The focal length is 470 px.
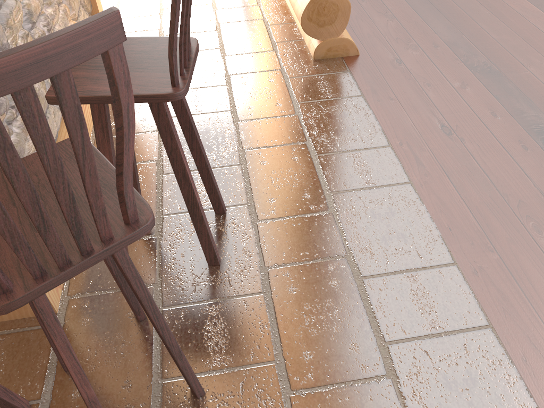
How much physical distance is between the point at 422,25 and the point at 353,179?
6.18 ft

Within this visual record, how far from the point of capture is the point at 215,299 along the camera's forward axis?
74.5 inches

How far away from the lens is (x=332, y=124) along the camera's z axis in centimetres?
272

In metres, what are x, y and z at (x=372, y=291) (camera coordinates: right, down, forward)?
(0.40, 0.35, 1.90)

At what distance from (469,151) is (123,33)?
220cm

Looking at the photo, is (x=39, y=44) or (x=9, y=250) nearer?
(x=39, y=44)

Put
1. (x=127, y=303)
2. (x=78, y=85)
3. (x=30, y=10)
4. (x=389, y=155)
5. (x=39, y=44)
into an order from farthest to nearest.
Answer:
(x=389, y=155) > (x=30, y=10) > (x=127, y=303) > (x=78, y=85) > (x=39, y=44)

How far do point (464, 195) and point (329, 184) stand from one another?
2.13 feet

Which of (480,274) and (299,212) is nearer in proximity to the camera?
(480,274)

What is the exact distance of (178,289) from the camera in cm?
193

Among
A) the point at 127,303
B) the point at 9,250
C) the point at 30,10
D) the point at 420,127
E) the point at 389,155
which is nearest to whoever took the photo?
the point at 9,250

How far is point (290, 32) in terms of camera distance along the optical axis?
11.7 feet

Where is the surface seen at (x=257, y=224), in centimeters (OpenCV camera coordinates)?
(-7, 9, 218)

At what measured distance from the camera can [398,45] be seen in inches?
133

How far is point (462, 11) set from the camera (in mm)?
3754

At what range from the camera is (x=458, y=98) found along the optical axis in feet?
9.43

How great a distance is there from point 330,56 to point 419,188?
54.3 inches

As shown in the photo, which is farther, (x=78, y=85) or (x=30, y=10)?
(x=30, y=10)

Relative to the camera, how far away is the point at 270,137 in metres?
2.65

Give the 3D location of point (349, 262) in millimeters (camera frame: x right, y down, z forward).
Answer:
(332, 248, 2009)

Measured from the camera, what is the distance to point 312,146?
2580 millimetres

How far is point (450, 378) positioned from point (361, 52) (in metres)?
2.37

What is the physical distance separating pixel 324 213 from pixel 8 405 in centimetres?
143
